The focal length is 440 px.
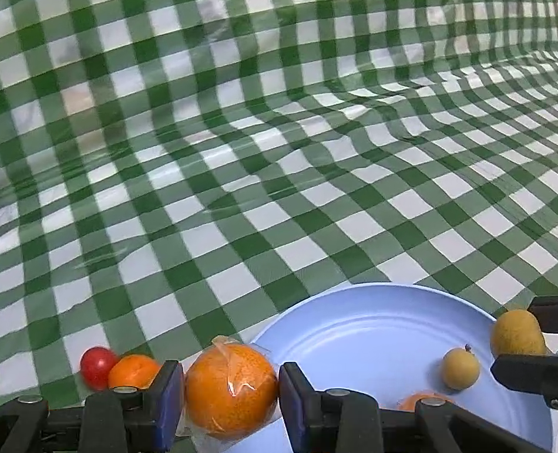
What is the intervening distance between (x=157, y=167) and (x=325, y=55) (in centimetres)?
29.2

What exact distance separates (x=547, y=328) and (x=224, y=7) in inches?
19.26

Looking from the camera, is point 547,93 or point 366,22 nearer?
point 366,22

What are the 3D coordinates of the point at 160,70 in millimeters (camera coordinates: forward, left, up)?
(483, 136, 188)

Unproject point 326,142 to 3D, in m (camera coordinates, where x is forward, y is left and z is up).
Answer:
(0.486, -0.055, 0.095)

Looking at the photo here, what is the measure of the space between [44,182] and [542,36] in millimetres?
1000

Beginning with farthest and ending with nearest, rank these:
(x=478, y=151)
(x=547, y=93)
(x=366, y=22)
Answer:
(x=547, y=93) → (x=366, y=22) → (x=478, y=151)

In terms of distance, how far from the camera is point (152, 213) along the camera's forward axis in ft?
1.339

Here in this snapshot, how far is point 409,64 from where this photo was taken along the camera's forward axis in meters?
0.638

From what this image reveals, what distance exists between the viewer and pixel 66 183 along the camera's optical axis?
1.509 ft

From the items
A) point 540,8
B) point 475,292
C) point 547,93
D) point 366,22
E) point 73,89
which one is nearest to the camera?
point 475,292

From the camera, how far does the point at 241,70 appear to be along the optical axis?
0.534 m

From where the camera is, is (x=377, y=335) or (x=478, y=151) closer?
(x=377, y=335)

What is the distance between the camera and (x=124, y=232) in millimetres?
390

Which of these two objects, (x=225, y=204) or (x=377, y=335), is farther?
(x=225, y=204)

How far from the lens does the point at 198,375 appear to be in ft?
0.473

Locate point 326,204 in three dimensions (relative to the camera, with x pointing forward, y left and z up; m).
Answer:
(0.406, -0.045, 0.021)

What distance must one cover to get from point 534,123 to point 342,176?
347 millimetres

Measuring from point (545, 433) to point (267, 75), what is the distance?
0.508 m

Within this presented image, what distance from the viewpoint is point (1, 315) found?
0.311 m

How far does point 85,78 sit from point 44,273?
232 mm

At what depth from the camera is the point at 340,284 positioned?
331mm

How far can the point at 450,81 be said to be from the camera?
23.48 inches
